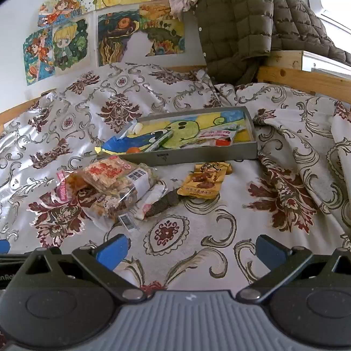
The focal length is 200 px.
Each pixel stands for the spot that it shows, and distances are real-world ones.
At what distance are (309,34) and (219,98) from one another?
20.55 inches

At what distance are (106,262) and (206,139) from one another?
1.157 feet

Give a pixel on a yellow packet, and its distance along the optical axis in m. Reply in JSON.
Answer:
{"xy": [205, 180], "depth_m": 0.324}

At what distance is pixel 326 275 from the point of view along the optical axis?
0.05m

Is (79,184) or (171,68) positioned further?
(171,68)

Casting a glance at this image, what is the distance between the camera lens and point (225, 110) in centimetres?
56.8

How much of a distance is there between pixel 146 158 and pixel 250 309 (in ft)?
1.25

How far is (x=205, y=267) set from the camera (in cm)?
19.5

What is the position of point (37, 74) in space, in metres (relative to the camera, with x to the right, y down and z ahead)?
(-0.947, -0.697, 0.988)

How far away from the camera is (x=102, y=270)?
6.8 centimetres

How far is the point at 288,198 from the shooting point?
0.23 m

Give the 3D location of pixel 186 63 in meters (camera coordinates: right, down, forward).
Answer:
(0.056, -0.696, 1.106)

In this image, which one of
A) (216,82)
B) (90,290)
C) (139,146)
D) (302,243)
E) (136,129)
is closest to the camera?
(90,290)

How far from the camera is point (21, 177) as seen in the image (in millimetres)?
375

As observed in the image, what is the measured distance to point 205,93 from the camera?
0.73 m

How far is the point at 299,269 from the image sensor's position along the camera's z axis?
60 mm

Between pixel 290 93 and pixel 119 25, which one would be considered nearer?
pixel 290 93

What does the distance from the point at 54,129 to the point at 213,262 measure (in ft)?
2.31
